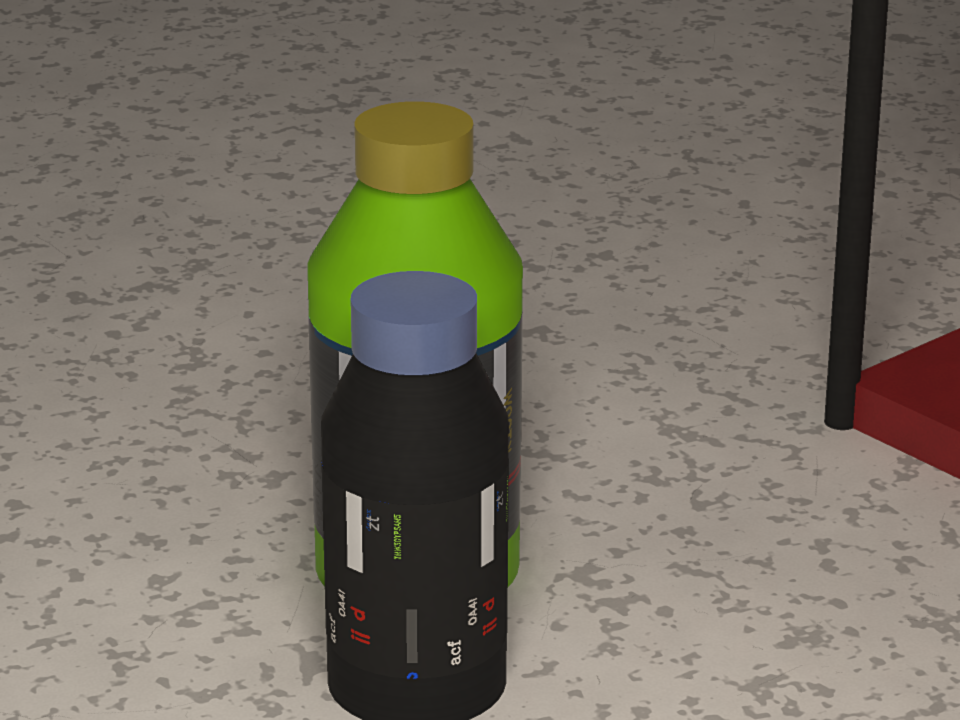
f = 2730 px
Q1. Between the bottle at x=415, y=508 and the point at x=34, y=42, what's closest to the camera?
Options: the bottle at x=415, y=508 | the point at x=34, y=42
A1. the bottle at x=415, y=508

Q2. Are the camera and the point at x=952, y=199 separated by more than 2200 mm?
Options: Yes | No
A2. No

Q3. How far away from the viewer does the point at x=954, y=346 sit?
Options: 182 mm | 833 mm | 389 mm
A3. 833 mm

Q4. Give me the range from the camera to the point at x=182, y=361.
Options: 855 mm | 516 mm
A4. 855 mm

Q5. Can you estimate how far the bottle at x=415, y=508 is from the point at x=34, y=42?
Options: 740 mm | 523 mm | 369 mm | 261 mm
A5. 523 mm

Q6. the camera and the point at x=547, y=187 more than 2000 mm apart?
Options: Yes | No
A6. No

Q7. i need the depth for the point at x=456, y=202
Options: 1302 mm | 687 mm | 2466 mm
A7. 687 mm

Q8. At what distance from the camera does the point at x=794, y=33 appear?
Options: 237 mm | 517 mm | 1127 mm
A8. 1127 mm

